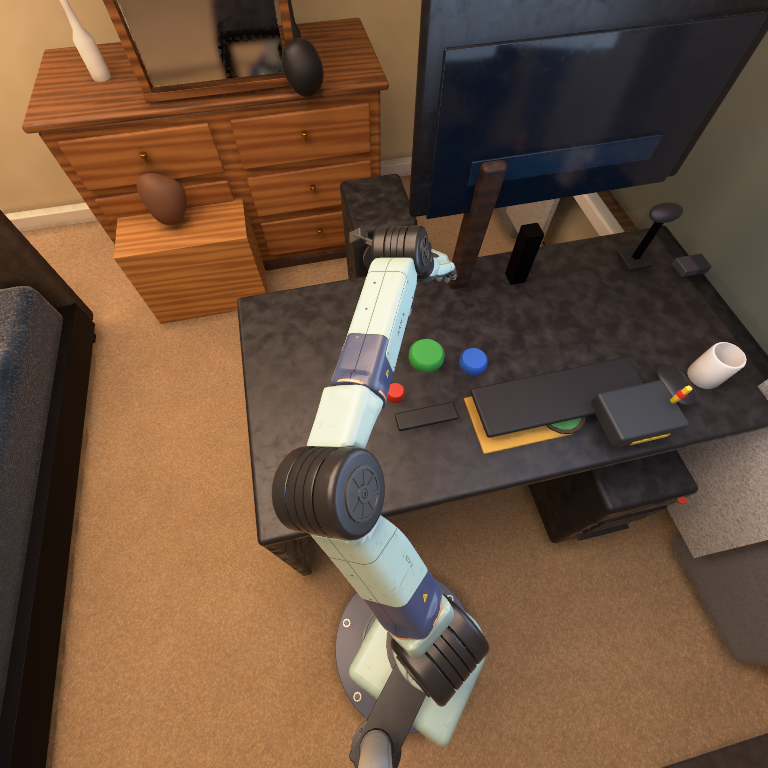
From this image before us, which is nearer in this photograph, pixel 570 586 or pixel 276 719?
pixel 276 719

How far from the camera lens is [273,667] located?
151.4 centimetres

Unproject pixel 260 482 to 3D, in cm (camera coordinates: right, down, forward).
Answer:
(-29.5, 23.6, 105.7)

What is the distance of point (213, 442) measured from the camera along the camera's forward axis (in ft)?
6.295

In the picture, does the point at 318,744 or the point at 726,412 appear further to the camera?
the point at 318,744

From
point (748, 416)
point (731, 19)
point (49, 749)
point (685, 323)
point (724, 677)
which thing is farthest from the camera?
point (724, 677)

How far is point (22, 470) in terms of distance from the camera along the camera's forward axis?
1.554m

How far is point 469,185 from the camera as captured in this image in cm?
100.9

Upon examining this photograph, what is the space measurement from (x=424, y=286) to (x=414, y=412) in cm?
44.0

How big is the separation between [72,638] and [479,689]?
56.05 inches

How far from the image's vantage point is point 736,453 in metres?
1.297

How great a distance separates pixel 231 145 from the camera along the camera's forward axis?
1.818 metres

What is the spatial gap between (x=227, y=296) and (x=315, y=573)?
135.2 centimetres

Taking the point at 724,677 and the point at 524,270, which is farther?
the point at 724,677

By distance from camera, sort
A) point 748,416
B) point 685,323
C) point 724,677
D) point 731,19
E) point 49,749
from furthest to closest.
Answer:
1. point 724,677
2. point 49,749
3. point 685,323
4. point 748,416
5. point 731,19

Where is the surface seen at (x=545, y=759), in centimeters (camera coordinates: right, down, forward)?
(51.0, 118.5, 139.6)

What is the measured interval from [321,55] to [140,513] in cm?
201.5

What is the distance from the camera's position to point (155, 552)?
169.6cm

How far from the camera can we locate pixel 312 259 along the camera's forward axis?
241.8 cm

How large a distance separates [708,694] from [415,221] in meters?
1.943

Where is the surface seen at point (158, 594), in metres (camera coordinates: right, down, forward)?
(-0.828, 0.773, 1.624)

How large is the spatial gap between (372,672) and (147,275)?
5.998 ft

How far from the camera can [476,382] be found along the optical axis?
1195mm
